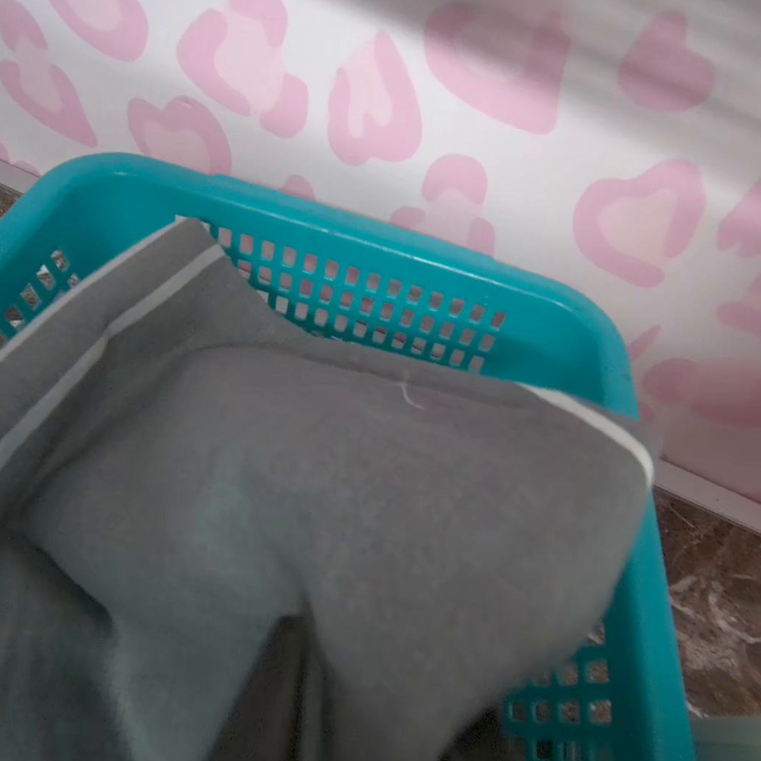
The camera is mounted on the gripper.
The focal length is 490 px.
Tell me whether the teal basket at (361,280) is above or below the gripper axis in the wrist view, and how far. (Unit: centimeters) up: 1.4 cm
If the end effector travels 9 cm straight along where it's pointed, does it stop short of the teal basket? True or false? true
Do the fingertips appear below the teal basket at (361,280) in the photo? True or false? true
